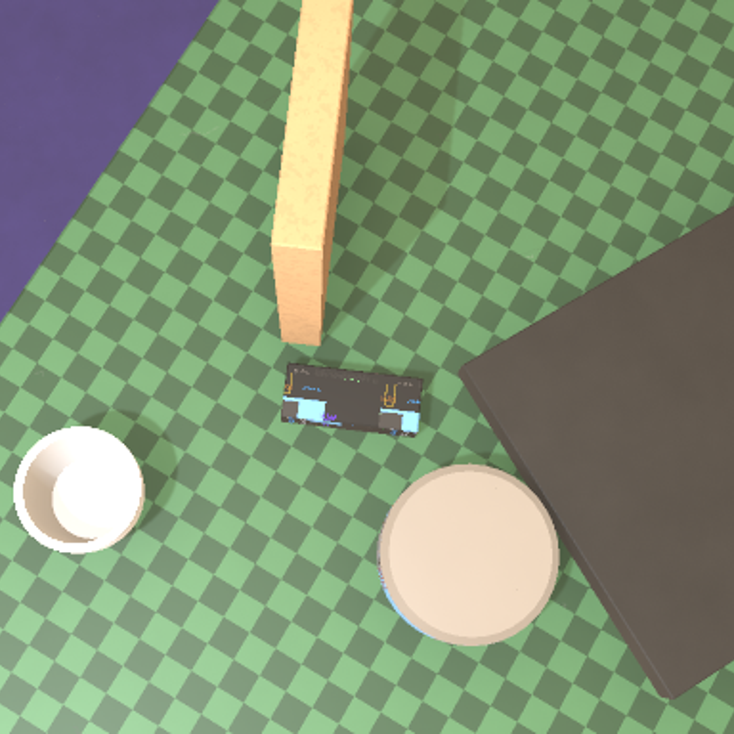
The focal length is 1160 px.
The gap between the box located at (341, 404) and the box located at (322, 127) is 0.014 m.
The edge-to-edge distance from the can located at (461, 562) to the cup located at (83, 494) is 0.114 m.
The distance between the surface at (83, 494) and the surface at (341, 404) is 0.135 m.
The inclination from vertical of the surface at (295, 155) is 89 degrees.
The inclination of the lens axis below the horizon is 78 degrees.
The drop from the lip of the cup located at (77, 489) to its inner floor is 0.040 m.
